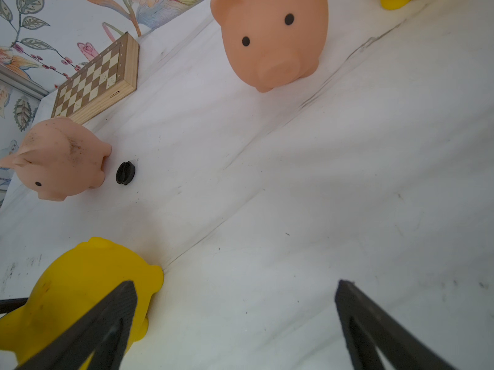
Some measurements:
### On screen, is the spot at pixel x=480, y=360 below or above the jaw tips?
below

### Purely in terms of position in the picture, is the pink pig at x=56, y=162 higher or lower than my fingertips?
higher

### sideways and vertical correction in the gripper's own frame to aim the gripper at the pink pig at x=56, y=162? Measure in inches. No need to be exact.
left: 10 inches / down: 1 inch

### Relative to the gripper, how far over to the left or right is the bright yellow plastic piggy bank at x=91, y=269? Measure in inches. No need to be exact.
left: 5 inches

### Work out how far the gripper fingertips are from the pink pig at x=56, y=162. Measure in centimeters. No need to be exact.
about 32 centimeters

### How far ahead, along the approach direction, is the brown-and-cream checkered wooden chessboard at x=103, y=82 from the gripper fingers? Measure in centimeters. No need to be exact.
about 37 centimeters

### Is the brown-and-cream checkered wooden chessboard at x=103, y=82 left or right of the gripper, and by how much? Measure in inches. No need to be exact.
left: 10 inches

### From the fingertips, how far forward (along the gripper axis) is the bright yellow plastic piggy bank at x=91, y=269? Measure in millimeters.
about 64 millimeters

